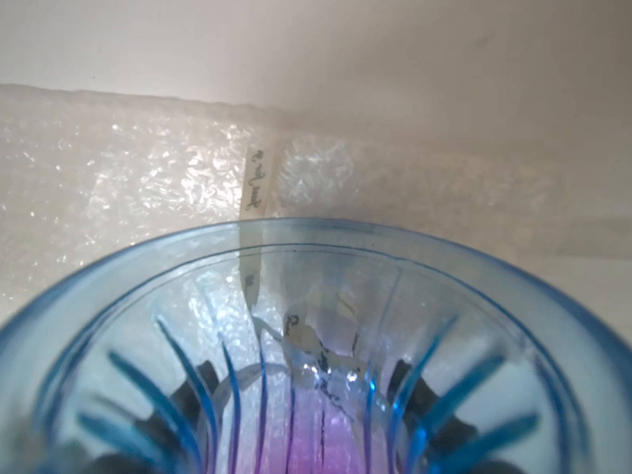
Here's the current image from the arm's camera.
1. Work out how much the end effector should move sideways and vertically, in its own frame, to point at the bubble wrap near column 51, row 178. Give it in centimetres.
12.2 centimetres left, then 5.2 centimetres up
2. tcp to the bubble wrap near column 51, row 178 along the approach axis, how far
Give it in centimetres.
6.5 centimetres
